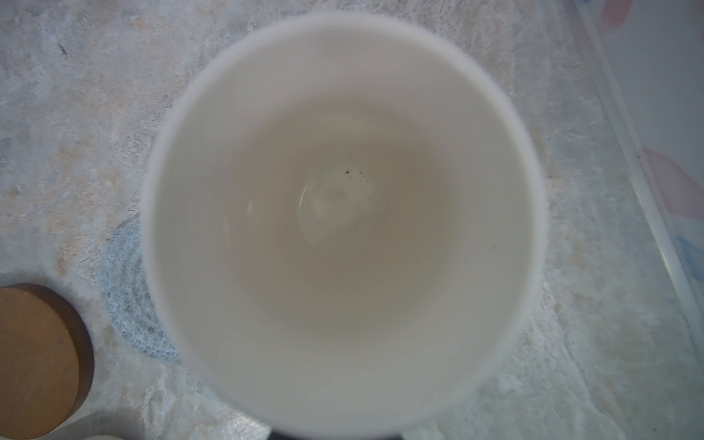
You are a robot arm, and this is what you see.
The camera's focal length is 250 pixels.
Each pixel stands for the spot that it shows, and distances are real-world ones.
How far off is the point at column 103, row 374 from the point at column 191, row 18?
About 0.255 meters.
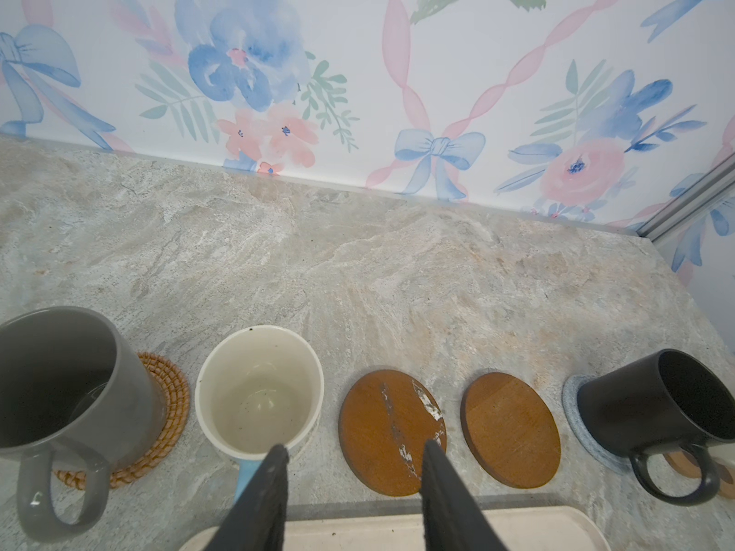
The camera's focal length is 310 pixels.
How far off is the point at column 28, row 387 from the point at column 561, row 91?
About 0.652 meters.
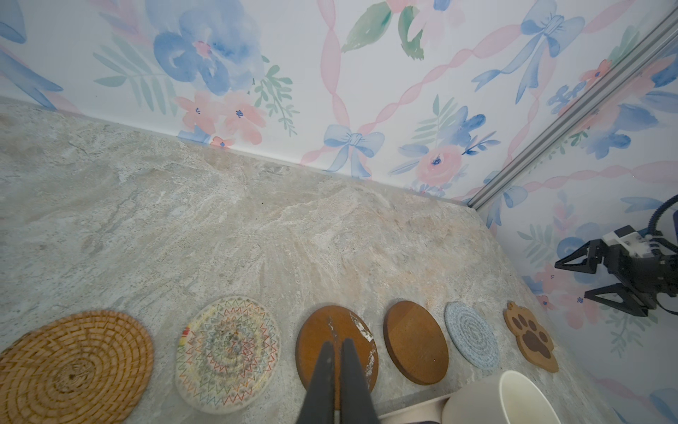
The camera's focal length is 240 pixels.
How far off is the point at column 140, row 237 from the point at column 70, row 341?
About 0.113 meters.
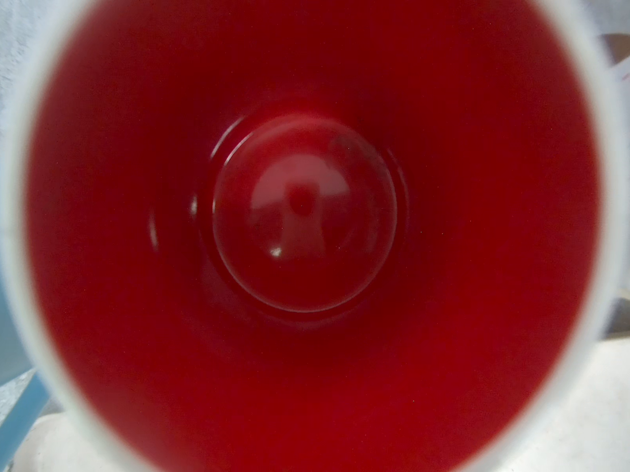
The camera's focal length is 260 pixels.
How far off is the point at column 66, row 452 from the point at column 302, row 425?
About 0.171 meters.
